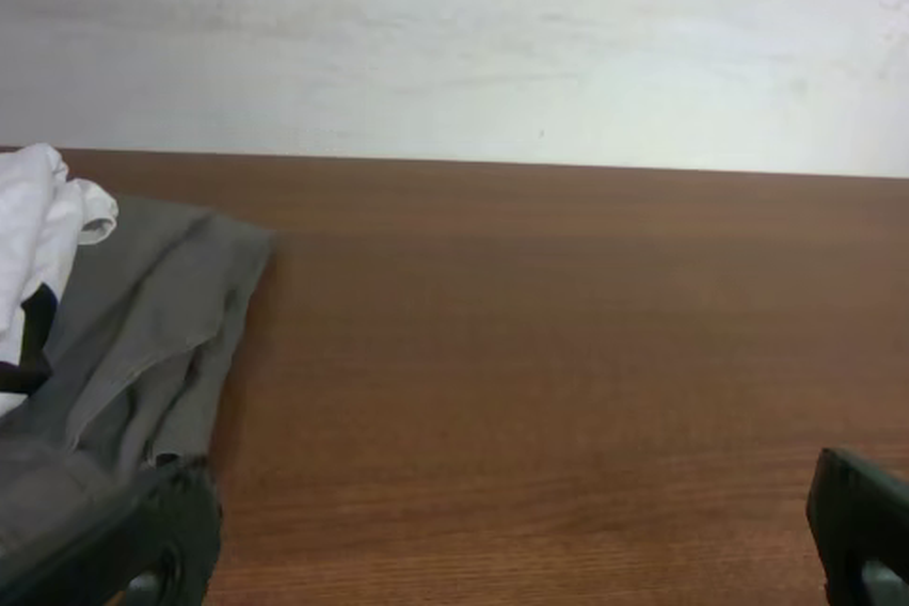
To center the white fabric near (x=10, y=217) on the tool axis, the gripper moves 0.250 meters left and 0.036 meters down.
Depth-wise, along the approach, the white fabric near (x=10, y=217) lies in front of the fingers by 0.207 meters.
